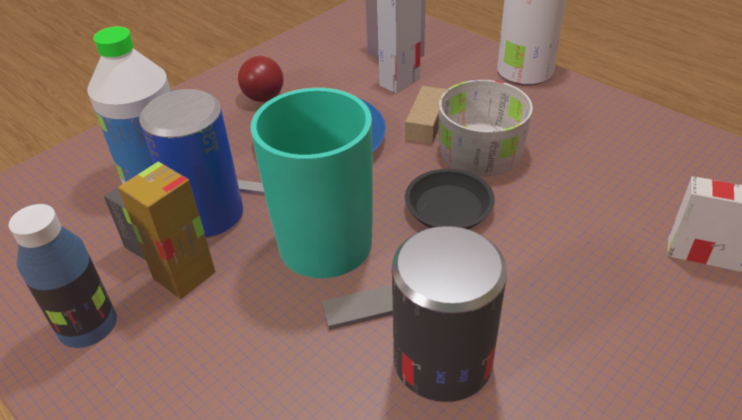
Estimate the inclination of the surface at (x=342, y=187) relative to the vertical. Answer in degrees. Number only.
1
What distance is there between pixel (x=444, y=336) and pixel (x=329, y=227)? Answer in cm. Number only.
14.6
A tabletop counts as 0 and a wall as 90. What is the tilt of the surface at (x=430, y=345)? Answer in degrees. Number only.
90
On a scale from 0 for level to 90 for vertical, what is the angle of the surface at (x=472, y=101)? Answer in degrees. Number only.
88
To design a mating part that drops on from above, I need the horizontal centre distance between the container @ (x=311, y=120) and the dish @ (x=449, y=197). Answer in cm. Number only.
12.2
